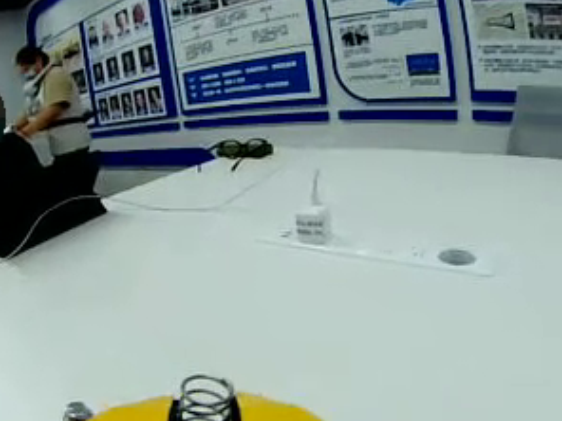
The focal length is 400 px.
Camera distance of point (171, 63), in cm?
About 280.0cm.

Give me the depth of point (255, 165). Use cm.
Roughly 95.7cm from the viewpoint.

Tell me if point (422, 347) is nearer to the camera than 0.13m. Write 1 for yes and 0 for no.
0

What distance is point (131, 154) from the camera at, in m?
Close to 3.434m.

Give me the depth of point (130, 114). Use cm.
I'd say 325.8cm.

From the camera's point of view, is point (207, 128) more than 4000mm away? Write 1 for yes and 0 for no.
0

